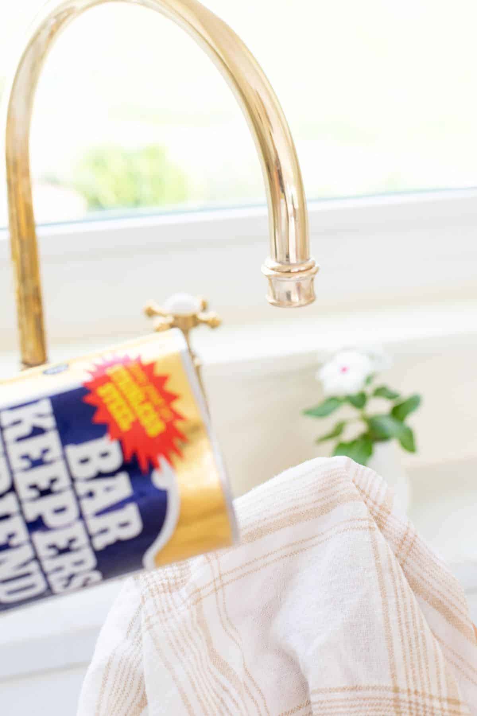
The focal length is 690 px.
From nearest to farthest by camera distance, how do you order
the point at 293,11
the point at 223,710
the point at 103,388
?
the point at 103,388 < the point at 223,710 < the point at 293,11

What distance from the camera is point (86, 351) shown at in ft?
3.08

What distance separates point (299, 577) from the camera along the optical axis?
40 cm

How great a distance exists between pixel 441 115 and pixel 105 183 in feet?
1.63

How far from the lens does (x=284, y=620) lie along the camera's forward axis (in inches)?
15.4

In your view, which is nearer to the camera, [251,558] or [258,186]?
[251,558]

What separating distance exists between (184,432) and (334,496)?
0.72ft

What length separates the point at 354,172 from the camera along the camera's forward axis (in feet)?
3.35

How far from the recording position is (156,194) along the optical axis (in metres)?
0.99

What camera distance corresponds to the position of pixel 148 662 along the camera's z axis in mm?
371

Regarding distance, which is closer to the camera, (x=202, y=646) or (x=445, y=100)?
(x=202, y=646)

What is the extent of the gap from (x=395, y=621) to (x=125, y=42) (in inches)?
30.4

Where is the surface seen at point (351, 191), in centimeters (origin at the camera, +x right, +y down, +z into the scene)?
(17, -25, 103)

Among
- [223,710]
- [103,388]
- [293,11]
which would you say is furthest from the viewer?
[293,11]

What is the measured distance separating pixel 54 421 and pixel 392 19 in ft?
2.96

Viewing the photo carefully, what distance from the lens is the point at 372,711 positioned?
365 millimetres

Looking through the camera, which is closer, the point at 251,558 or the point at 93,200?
the point at 251,558

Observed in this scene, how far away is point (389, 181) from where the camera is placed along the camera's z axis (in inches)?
40.8

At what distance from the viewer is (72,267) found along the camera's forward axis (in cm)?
93

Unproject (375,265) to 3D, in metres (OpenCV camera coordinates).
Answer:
(0.20, -0.14, 1.01)

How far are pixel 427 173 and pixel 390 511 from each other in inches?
29.8

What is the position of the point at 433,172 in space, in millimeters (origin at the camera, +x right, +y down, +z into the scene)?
(293, -279, 1041)

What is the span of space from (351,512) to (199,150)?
28.0 inches
